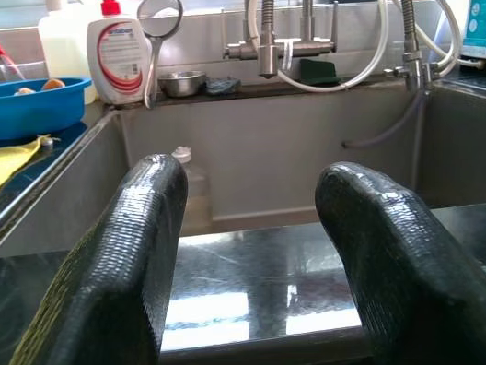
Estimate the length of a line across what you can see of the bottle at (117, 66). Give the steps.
Physical size ≈ 15.1 cm
Edges: (117, 2), (117, 103)
Size in the image = 103 − 2 = 101 px
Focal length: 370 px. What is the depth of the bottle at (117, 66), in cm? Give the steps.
Depth = focal length × physical size / size in the image = 370 × 15.1 / 101 = 55.3 cm
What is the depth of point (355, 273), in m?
0.083
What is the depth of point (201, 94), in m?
0.594
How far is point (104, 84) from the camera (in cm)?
56.7
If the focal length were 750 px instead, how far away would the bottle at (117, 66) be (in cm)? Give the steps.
Depth = focal length × physical size / size in the image = 750 × 15.1 / 101 = 112.1 cm
